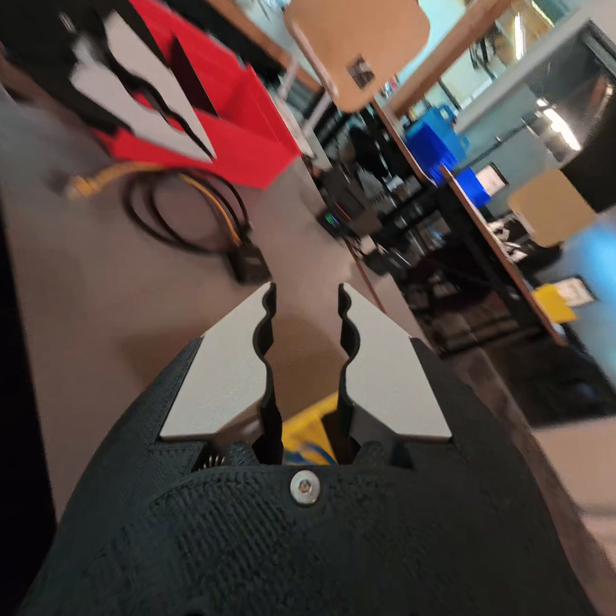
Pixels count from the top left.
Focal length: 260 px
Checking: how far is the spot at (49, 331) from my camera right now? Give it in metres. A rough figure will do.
Maybe 0.21 m.
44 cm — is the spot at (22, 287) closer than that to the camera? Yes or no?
yes
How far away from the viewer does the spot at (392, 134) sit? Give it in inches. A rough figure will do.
70 in from the camera.
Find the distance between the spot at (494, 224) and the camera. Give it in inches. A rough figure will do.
I'd estimate 71 in.
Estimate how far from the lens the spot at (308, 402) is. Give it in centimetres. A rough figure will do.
Estimated at 36 cm.
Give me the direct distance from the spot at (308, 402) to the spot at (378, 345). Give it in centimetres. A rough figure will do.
I'd say 29 cm.
